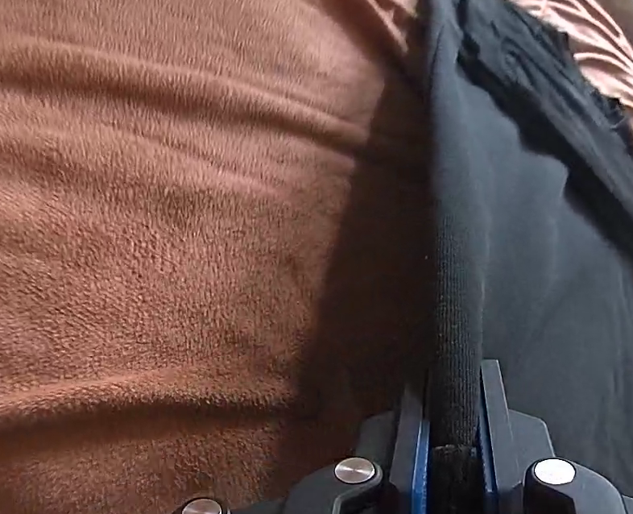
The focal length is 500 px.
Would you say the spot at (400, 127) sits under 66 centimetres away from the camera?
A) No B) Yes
B) Yes
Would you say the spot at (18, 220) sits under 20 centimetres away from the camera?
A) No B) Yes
B) Yes
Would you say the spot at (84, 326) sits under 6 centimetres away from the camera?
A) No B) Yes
A) No
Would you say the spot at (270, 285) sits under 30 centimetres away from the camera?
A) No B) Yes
B) Yes
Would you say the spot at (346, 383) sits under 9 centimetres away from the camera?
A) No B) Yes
A) No
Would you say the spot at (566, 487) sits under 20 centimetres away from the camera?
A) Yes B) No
A) Yes
